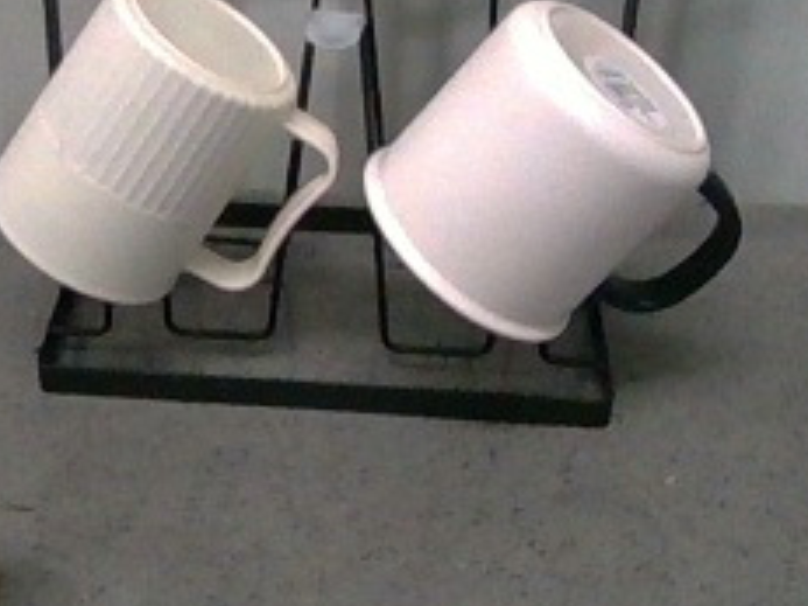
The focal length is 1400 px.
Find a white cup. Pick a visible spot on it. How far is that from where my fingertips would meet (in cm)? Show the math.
Where the fingertips would meet: at (356, 511), depth ≈ 10.0 cm
White cup: at (162, 103), depth ≈ 47.2 cm
Forward = object depth − fingertip depth = 47.2 − 10.0 = 37.2 cm
Right of the fingertips ≈ -3.6 cm
Down from the fingertips ≈ -5.5 cm
Straight-line distance = √(forward² + right² + down²) = √(37.2² + (-3.6)² + (-5.5)²) = 37.8 cm
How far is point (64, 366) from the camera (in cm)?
55.9
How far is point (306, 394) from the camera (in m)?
0.55
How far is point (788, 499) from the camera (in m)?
0.51
